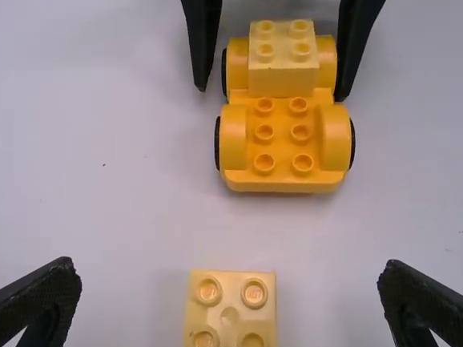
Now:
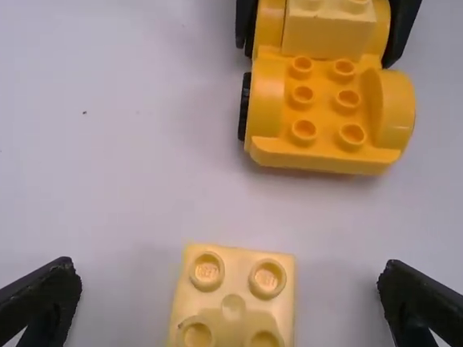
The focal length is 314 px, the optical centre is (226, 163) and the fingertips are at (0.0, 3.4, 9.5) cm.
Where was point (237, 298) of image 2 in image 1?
[232, 310]
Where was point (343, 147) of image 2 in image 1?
[296, 174]
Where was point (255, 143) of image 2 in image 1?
[227, 175]
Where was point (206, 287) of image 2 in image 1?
[208, 303]
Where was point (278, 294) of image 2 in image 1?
[264, 304]
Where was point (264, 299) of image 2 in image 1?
[253, 309]
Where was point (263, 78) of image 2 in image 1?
[228, 122]
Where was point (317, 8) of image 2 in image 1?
[270, 60]
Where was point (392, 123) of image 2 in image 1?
[332, 151]
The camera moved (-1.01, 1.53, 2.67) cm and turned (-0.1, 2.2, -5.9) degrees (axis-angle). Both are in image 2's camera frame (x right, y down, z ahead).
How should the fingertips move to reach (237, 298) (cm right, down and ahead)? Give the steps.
In image 1: (232, 310)
Lens distortion: small
Without the rotation = (232, 310) rotated by (0.1, -2.2, 5.9) degrees = (205, 309)
Disparity in x = 205 - 237 = -32 px
Pixels from centre = 205 - 226 = -21 px
Depth = (focal length * move right - pixels from centre * move ahead) / disparity = (314 * (-1.01) - (-21) * 2.67) / (-32) = (-317.14 - (-56.07)) / (-32) = -261.07 / (-32) = 8.2 cm
Right of the camera = (x - centre x) * depth / focal length = (237 - 226) * 8.2 / 314 = 0.3 cm
Down from the camera = (y - centre y) * depth / focal length = (298 - 163) * 8.2 / 314 = 3.5 cm
Offset = (right, down, depth) - fingertips = (0.3, 3.5, 8.2) - (0.0, 3.4, 9.5) = (0.3, 0.1, -1.3) cm
Would closing now pinch that exact spot? yes
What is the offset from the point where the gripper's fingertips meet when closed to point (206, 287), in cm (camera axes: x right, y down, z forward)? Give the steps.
In image 1: (208, 303)
Lens distortion: small
Without the rotation = (208, 303) rotated by (0.1, -2.2, 5.9) degrees = (182, 300)
Disparity in x = 182 - 206 = -24 px
Pixels from centre = 182 - 226 = -44 px
Depth = (focal length * move right - pixels from centre * move ahead) / disparity = (314 * (-1.01) - (-44) * 2.67) / (-24) = (-317.14 - (-117.48)) / (-24) = -199.66 / (-24) = 8.3 cm
Right of the camera = (x - centre x) * depth / focal length = (206 - 226) * 8.3 / 314 = -0.5 cm
Down from the camera = (y - centre y) * depth / focal length = (287 - 163) * 8.3 / 314 = 3.3 cm
Offset = (right, down, depth) - fingertips = (-0.5, 3.3, 8.3) - (0.0, 3.4, 9.5) = (-0.5, -0.1, -1.2) cm
Would closing now pinch that exact spot? yes
